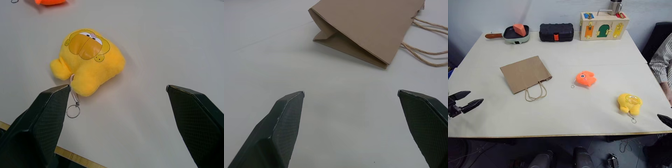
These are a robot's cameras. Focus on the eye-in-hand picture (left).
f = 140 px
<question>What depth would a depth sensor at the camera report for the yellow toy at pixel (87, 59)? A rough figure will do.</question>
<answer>Roughly 20 cm.</answer>
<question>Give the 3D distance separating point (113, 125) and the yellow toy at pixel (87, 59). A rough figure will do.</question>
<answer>I'd say 11 cm.</answer>
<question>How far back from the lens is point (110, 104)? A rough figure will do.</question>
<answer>Its depth is about 23 cm.</answer>
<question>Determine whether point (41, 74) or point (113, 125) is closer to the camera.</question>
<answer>Pretty sure it's point (113, 125).</answer>
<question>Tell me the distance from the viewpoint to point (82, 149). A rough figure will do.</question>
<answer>Roughly 20 cm.</answer>
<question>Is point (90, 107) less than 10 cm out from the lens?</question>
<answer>no</answer>
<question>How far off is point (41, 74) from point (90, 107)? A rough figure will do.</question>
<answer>Just about 11 cm.</answer>
